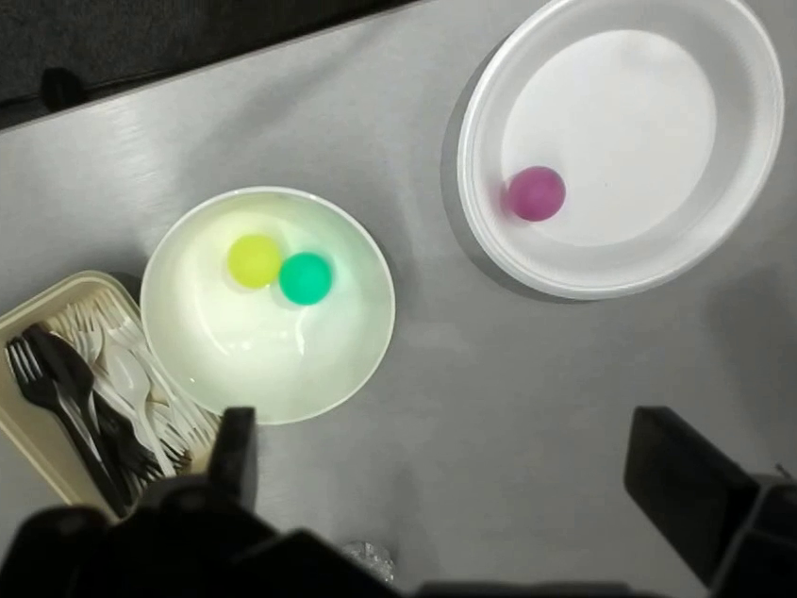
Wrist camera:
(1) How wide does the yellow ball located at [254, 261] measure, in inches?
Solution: 1.6 inches wide.
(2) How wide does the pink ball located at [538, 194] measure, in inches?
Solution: 1.6 inches wide.
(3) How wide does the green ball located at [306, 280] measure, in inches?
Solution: 1.6 inches wide.
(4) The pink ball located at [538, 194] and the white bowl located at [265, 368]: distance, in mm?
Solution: Approximately 240 millimeters.
